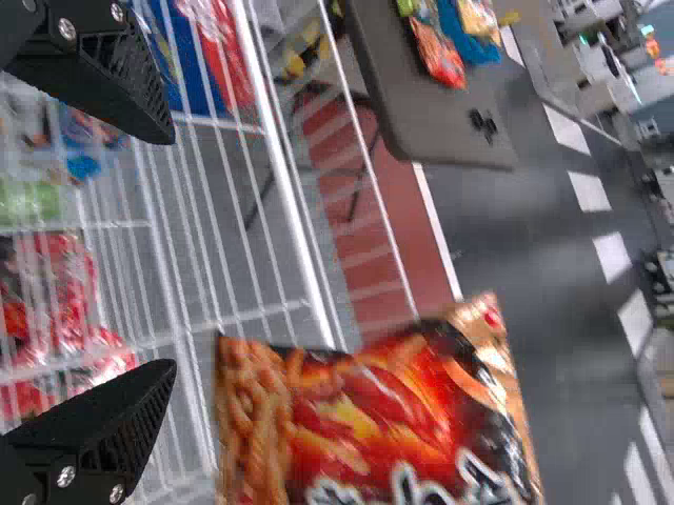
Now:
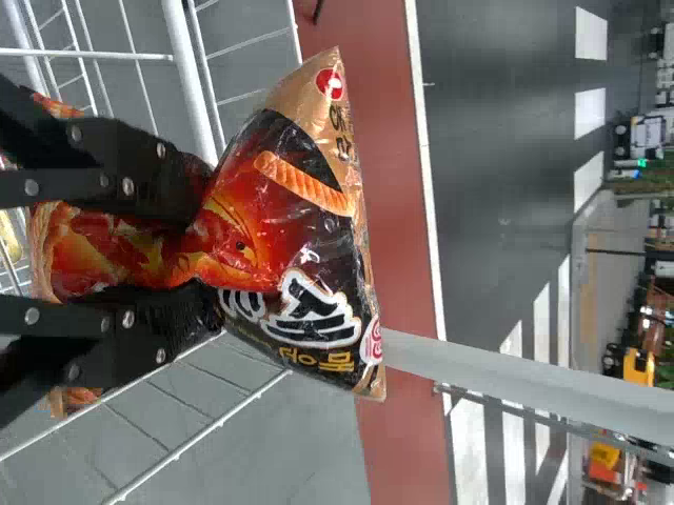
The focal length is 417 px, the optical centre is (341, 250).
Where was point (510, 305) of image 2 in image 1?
[598, 475]
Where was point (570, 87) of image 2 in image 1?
[585, 236]
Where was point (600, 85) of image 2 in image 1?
[614, 230]
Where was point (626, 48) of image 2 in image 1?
[625, 197]
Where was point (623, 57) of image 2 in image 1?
[626, 204]
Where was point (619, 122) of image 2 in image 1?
[645, 259]
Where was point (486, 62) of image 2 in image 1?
[501, 229]
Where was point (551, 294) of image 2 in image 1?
[643, 458]
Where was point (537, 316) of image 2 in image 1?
[636, 487]
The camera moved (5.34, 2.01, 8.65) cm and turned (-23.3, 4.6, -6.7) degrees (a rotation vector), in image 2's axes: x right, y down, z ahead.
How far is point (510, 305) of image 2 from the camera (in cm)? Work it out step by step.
Same point in image 1: (598, 475)
Lens distortion: small
Corrected for the turn = (598, 475) rotated by (23.3, -4.6, 6.7) degrees = (512, 304)
Shift in x = 512 - 510 = 2 px, too small to triangulate
Depth: about 367.3 cm
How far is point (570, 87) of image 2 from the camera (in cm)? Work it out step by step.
Same point in image 1: (585, 236)
Lens distortion: small
Corrected for the turn = (585, 236) rotated by (23.3, -4.6, 6.7) degrees = (571, 88)
Shift in x = 571 - 570 = 1 px, too small to triangulate
Depth: about 437.6 cm
